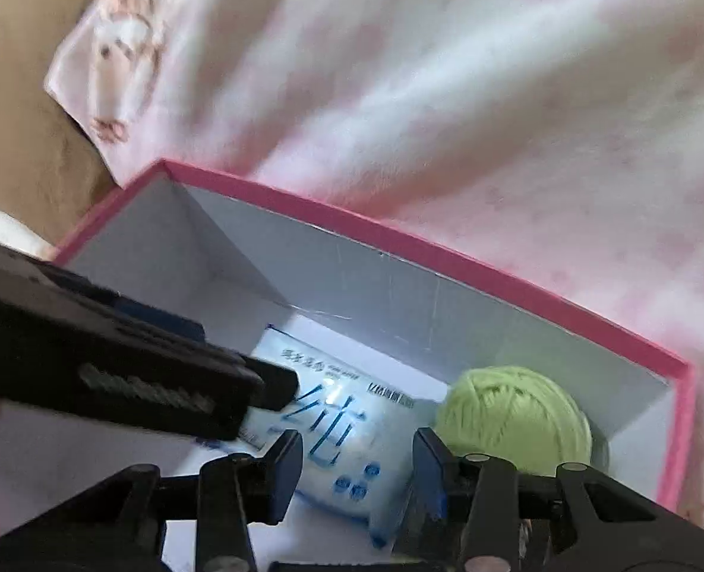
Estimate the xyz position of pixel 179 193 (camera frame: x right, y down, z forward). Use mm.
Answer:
(-102, -57, 246)

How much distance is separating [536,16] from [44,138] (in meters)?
0.386

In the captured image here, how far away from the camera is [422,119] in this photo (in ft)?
0.581

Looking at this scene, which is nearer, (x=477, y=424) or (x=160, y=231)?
(x=477, y=424)

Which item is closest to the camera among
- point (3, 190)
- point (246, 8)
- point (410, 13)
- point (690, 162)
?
point (690, 162)

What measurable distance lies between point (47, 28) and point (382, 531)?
1.581ft

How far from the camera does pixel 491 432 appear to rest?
16.5 centimetres

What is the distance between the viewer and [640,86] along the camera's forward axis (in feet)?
0.411

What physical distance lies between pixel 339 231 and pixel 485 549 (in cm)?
16.1

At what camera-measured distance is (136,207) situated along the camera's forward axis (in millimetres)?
226

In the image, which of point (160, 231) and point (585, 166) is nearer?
point (585, 166)

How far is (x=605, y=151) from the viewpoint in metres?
0.147

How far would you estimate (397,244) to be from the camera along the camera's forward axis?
187mm

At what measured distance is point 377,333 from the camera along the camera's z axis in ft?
0.816

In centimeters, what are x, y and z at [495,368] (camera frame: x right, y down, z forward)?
(6.6, 3.7, 19.3)

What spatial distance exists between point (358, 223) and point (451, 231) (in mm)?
45

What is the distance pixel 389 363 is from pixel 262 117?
0.155 meters

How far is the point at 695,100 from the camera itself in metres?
0.116

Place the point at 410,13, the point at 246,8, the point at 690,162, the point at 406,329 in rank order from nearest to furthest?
the point at 690,162 → the point at 410,13 → the point at 246,8 → the point at 406,329

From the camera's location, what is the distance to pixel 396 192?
0.201 m

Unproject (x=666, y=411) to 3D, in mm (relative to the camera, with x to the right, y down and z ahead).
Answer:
(129, 47, 142)

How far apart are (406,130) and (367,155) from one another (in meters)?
0.023

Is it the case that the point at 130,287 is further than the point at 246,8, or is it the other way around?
the point at 130,287
